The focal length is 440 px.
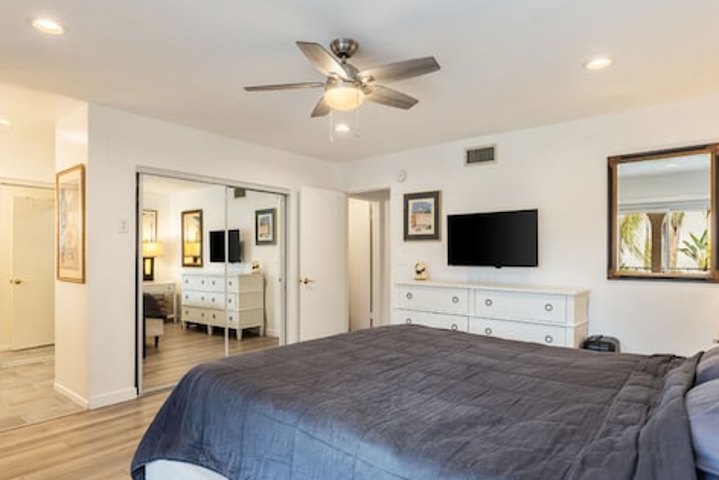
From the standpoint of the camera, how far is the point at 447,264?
191 inches

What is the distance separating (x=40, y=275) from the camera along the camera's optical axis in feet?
17.9

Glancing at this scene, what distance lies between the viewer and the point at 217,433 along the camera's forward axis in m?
1.65

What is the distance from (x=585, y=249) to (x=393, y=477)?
348 centimetres

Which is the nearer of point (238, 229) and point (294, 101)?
point (294, 101)

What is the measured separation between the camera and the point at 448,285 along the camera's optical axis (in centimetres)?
433

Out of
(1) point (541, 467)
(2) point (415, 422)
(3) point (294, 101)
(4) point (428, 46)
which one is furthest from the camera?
(3) point (294, 101)

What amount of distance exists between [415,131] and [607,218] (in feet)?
6.28

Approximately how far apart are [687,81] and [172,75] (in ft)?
11.7

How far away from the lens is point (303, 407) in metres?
1.44

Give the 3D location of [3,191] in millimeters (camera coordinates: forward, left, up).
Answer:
(5004, 4151, 563)

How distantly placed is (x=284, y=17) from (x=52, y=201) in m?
4.83

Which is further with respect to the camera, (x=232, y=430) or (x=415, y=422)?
(x=232, y=430)

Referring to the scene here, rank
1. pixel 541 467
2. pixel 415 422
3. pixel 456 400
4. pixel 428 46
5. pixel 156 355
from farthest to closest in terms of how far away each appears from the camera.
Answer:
1. pixel 156 355
2. pixel 428 46
3. pixel 456 400
4. pixel 415 422
5. pixel 541 467

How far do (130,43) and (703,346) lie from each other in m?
4.52

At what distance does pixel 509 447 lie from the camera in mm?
1138

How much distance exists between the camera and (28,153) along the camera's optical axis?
497 centimetres

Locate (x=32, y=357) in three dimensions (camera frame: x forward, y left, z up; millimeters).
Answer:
(5118, 3941, -1418)

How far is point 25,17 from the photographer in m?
2.27

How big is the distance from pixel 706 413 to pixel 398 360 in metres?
1.24

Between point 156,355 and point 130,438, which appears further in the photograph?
point 156,355

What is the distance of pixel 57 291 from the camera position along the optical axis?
3.93m

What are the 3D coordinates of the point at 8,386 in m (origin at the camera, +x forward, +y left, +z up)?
(4.04, 3.36, -1.40)
